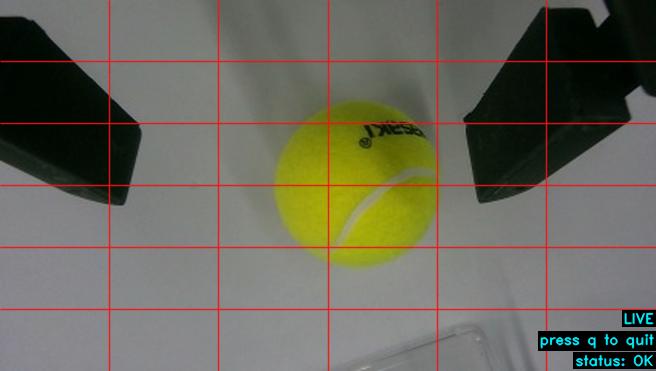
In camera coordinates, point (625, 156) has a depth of 17.1 cm.
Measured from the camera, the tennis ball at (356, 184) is 10.9 cm away.
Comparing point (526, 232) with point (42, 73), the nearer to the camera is point (42, 73).
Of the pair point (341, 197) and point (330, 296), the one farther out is point (330, 296).
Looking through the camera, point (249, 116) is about 16.4 cm away.
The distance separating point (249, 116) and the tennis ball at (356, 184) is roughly 8.0 cm.
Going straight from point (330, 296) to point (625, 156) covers 17.4 cm.
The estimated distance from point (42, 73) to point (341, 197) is 7.9 cm.
